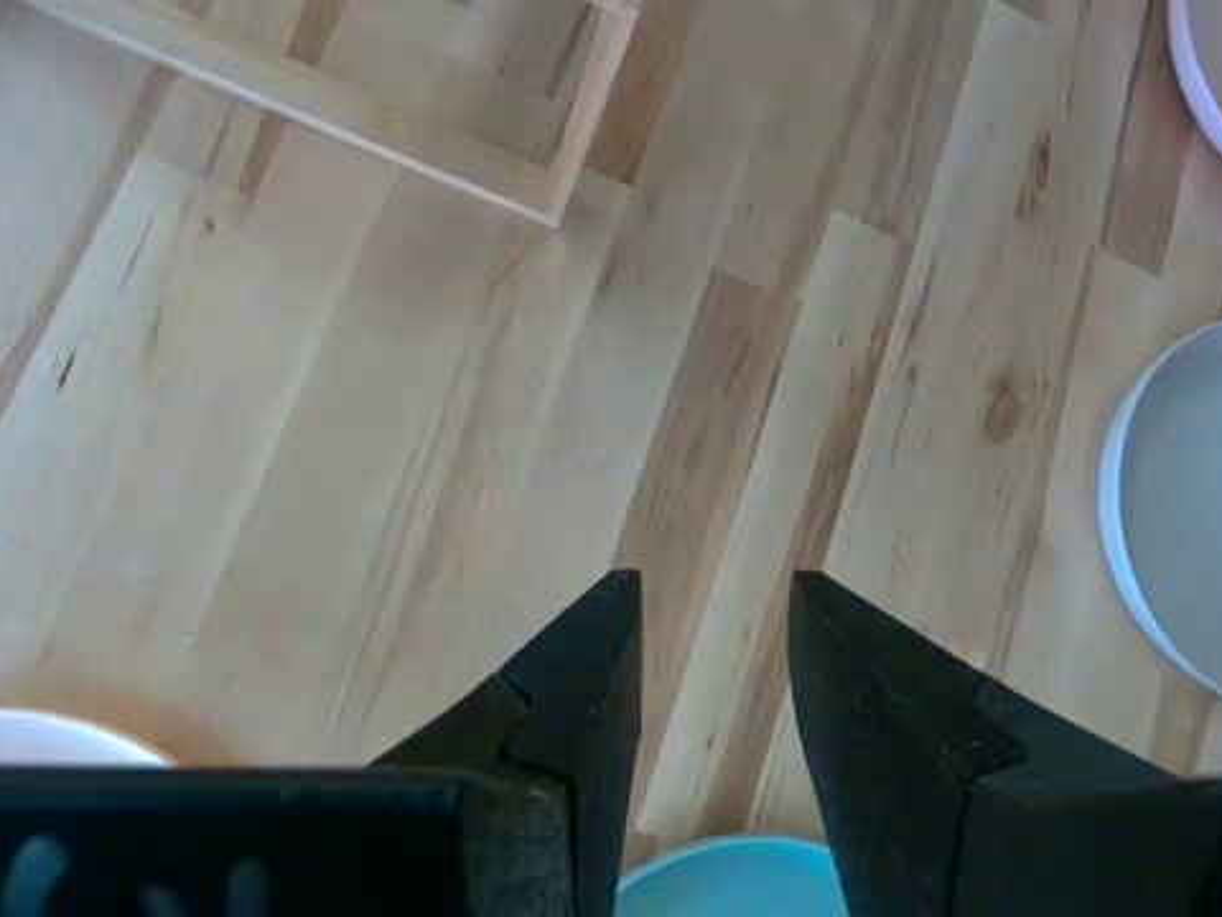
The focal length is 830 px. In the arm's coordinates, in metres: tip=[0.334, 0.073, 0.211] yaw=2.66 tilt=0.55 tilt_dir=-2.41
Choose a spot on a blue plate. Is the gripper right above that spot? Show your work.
Blue plate: pixel (757, 877)
Spot straight below the gripper: (559, 604)
Gap right in the picture ≈ 0.080 m
Gap up in the picture ≈ -0.107 m
Picture right, in the arm's axes = (cos(yaw), sin(yaw)) = (cos(2.66), sin(2.66)) = (-0.886, 0.463)
Picture up, in the arm's axes = (-sin(yaw), cos(yaw)) = (-0.463, -0.886)
Move = gap right · picture right + gap up · picture up = 0.080 · (-0.886, 0.463) + (-0.107) · (-0.463, -0.886) = (-0.021, 0.132) m
Target = tip + move = (0.334, 0.073) + (-0.021, 0.132) = (0.313, 0.205) m
Distance to move = √((-0.021)² + 0.132²) = 0.134 m
Lined up (within 0.02 m)? 0.134 ≥ 0.02, so no
